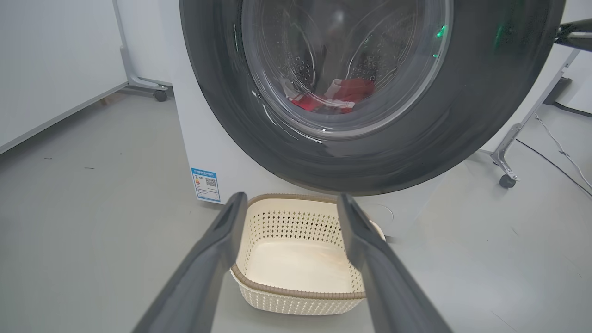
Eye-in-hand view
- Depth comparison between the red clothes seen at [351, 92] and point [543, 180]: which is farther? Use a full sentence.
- In this photo, of the red clothes seen at [351, 92] and point [543, 180], the more distant one is point [543, 180].
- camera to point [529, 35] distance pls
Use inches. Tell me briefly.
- The distance from the camera to point [529, 35] is 9.2 inches.
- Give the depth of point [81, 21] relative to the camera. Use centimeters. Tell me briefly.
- Point [81, 21] has a depth from the camera of 75.1 centimeters.
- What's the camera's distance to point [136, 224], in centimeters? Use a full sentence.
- The estimated depth of point [136, 224] from the camera is 56.1 centimeters.
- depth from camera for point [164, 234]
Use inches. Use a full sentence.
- Seen from the camera, point [164, 234] lies at a depth of 21.5 inches.
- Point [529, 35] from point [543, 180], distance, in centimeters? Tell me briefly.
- The Euclidean distance from point [529, 35] to point [543, 180] measures 98.1 centimeters.
